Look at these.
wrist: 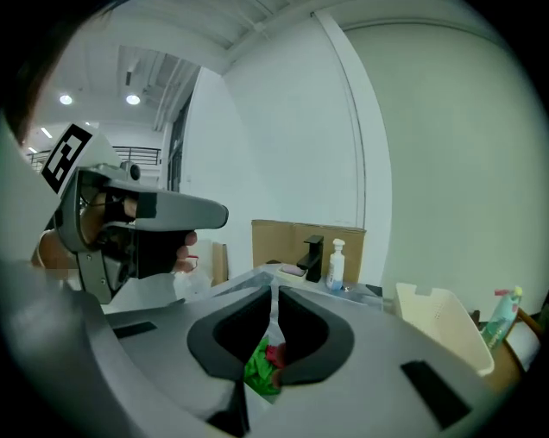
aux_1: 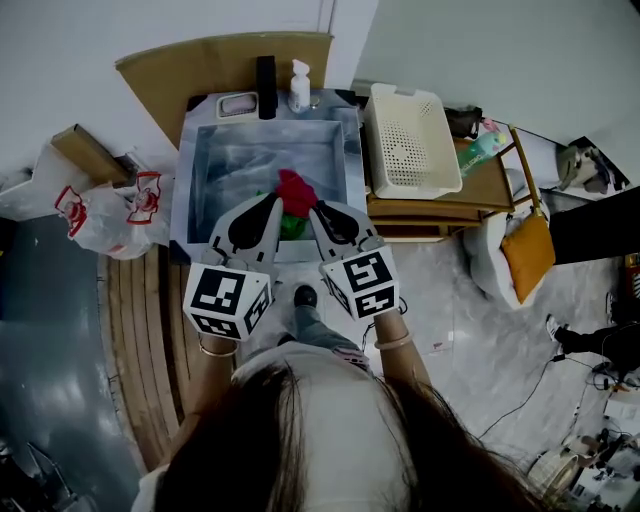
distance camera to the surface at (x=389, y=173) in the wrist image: 0.35 m
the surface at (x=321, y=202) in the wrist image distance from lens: 0.54 m
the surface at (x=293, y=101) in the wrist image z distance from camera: 0.58 m
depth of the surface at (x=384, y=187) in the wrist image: 0.37 m
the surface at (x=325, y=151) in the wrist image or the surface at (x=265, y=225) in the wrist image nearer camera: the surface at (x=325, y=151) in the wrist image
